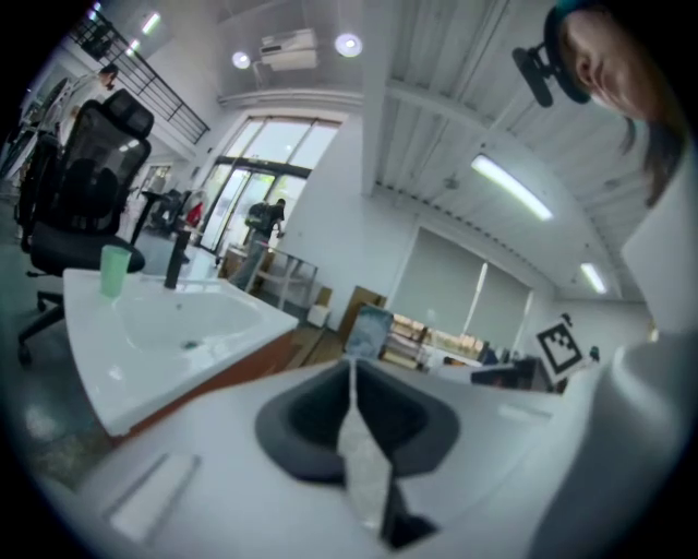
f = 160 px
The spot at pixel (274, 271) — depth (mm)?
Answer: Close to 2954 mm.
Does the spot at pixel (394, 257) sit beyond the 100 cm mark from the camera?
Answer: yes
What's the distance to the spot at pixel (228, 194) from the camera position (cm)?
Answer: Approximately 334.1 cm.
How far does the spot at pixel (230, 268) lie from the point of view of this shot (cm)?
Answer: 217.7 cm.
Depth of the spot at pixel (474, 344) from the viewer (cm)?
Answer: The depth is 297.5 cm.
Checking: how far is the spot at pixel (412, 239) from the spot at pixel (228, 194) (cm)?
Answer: The distance is about 450.8 cm.
